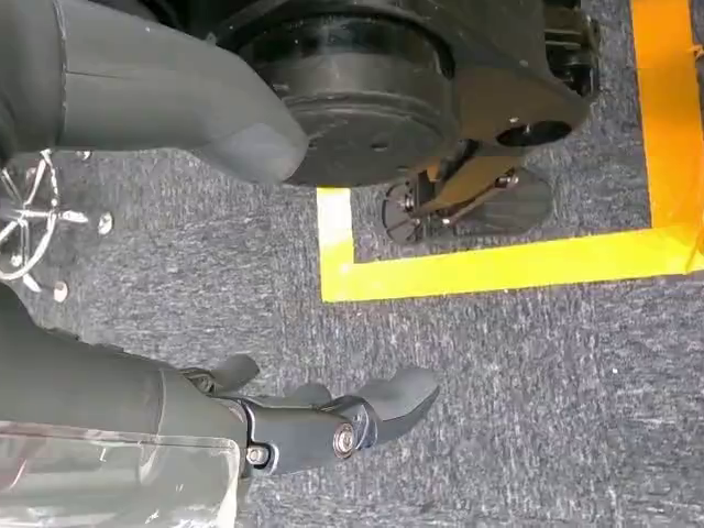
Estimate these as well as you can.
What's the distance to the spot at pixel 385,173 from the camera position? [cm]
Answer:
It's roughly 24.9 centimetres from the lens.
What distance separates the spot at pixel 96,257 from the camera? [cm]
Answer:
Its depth is about 103.2 centimetres.
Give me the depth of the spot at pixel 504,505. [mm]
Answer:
Looks like 672 millimetres.
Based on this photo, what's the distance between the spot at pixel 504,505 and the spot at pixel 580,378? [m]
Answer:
My estimate is 0.203 metres.
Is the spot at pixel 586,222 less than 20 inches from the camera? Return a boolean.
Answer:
false
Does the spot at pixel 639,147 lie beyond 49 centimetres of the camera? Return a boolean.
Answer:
true
